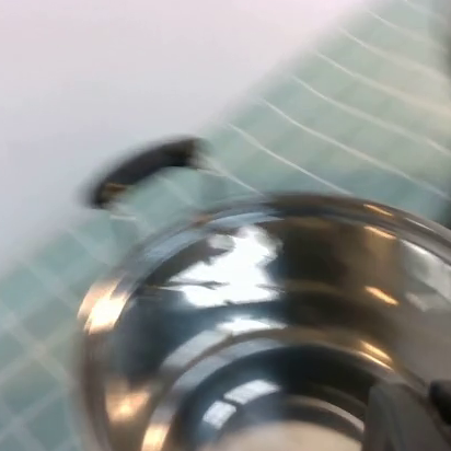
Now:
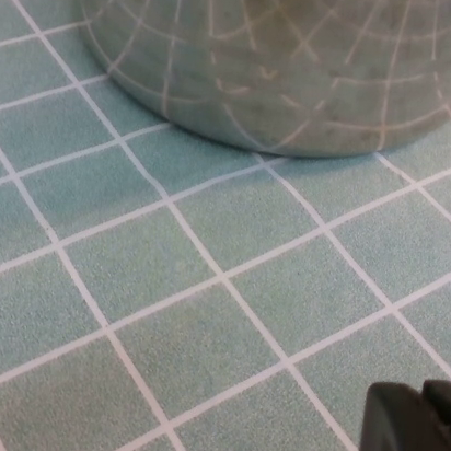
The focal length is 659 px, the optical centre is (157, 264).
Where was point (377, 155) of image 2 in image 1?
out of view
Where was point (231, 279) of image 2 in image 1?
out of view
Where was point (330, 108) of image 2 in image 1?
out of view
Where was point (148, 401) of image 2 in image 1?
out of view
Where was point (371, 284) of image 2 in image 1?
out of view
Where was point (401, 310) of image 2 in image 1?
out of view
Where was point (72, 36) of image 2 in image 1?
out of view
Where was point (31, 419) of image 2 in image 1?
out of view
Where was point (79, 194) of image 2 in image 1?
out of view
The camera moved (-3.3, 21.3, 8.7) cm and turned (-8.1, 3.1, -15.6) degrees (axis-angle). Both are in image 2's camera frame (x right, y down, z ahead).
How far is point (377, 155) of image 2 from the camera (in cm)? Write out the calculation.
Same point in image 1: out of view, so can't triangulate
Estimated depth ≈ 30.6 cm
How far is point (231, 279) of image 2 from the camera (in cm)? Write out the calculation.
Same point in image 1: out of view, so can't triangulate
Estimated depth ≈ 25.6 cm
